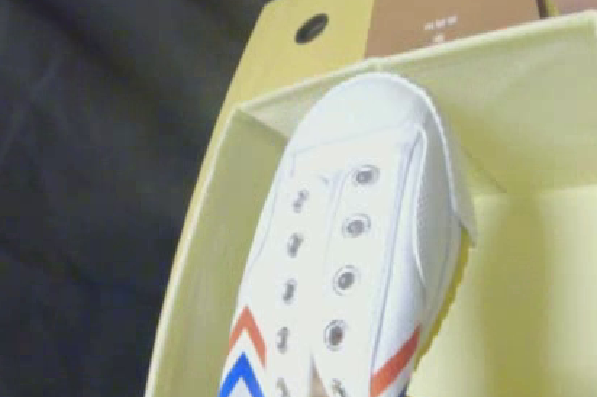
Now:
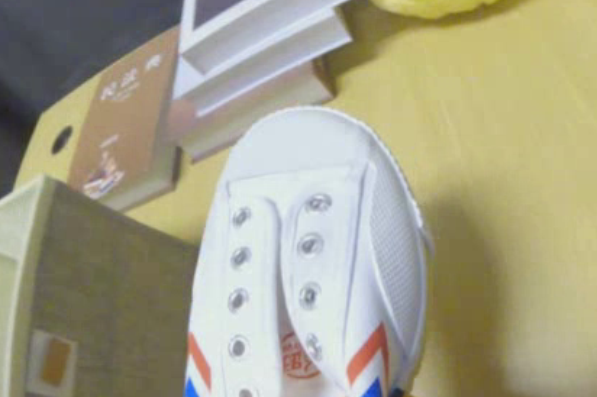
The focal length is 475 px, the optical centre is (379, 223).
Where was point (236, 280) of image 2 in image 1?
moved
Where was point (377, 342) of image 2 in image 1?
moved
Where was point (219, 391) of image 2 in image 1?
moved
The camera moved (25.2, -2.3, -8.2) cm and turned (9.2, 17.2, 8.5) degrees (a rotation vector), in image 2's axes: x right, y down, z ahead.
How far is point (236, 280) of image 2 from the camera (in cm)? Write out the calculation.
Same point in image 1: it moved, so can't triangulate
Estimated depth ~ 15.3 cm
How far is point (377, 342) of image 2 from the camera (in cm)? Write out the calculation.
Same point in image 1: it moved, so can't triangulate
Estimated depth ~ 13.4 cm
